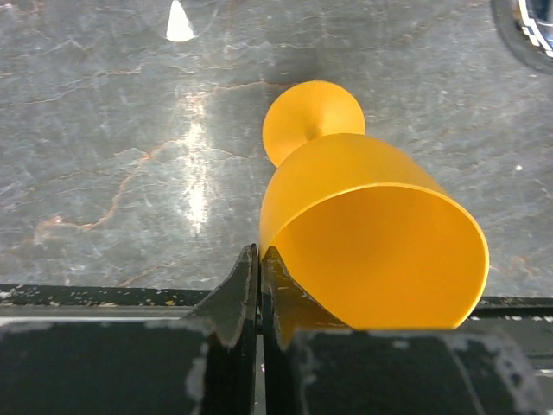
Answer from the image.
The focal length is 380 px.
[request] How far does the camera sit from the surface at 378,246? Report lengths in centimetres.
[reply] 18.7 cm
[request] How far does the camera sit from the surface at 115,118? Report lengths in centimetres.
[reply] 28.9 cm
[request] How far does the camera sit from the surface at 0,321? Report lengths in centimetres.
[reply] 33.8 cm
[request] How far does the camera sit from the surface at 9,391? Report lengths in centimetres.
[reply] 2.9 cm
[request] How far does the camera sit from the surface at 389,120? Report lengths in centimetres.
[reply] 30.1 cm
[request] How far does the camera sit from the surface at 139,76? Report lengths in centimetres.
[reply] 28.0 cm
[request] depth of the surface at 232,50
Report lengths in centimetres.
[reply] 27.9 cm
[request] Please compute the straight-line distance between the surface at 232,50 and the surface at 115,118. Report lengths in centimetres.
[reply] 10.5 cm
